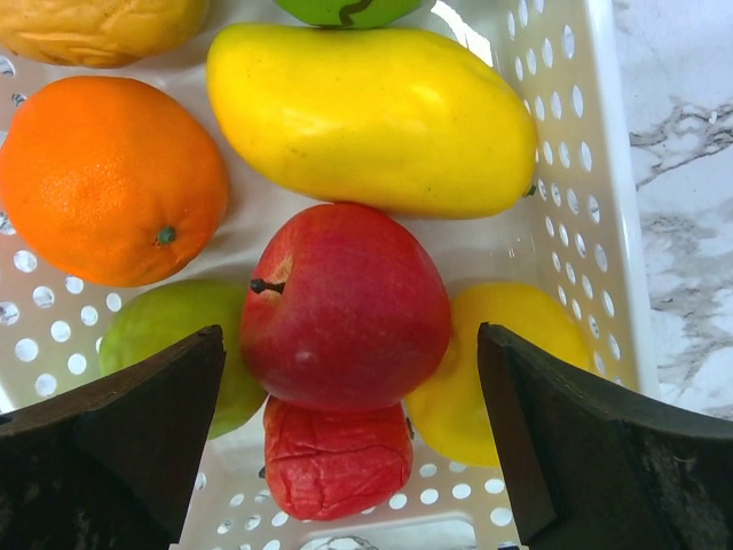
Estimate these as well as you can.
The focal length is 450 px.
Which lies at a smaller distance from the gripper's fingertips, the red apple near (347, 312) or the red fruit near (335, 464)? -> red apple
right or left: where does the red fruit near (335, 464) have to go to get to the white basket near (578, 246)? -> right
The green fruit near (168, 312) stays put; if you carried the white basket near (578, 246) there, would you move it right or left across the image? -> left
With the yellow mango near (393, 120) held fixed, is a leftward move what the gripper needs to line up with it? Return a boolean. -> False
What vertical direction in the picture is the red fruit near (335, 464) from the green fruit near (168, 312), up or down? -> down
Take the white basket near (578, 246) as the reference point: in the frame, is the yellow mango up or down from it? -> up
